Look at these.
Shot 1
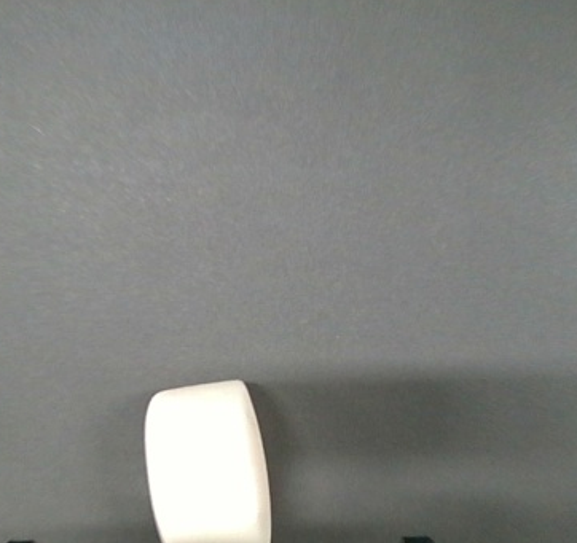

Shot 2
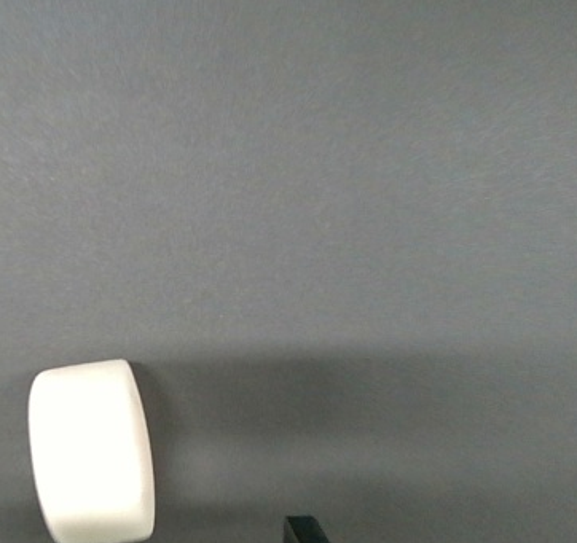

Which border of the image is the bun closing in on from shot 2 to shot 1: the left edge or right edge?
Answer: right edge
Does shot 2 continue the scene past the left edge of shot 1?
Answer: no
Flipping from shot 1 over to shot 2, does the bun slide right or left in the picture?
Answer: left
